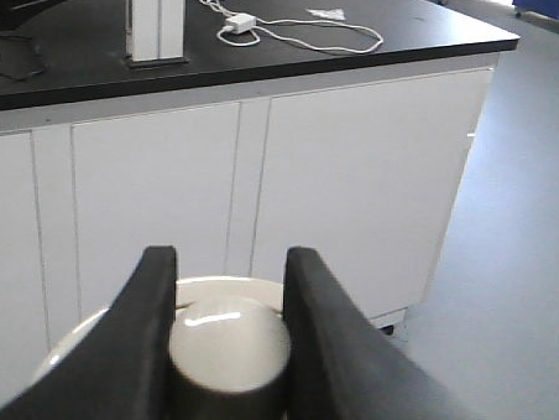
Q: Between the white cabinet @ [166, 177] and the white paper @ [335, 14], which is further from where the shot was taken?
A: the white paper
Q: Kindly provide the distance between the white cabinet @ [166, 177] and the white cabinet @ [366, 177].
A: 44.5 cm
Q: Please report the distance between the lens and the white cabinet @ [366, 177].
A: 126.0 cm
